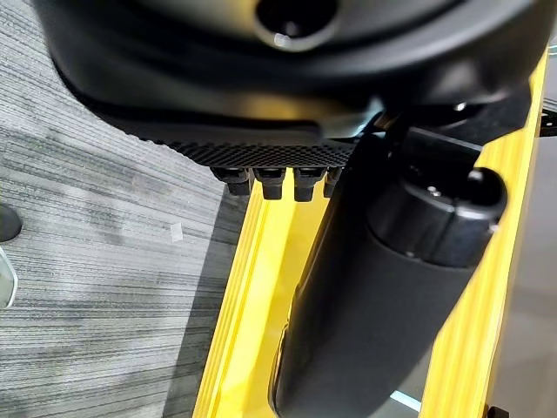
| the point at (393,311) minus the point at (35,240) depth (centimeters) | -37 |
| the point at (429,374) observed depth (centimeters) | 21 |
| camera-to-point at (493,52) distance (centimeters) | 4 |
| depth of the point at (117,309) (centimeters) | 54 |
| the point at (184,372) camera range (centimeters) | 67 |
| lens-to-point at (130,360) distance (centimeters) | 57 |
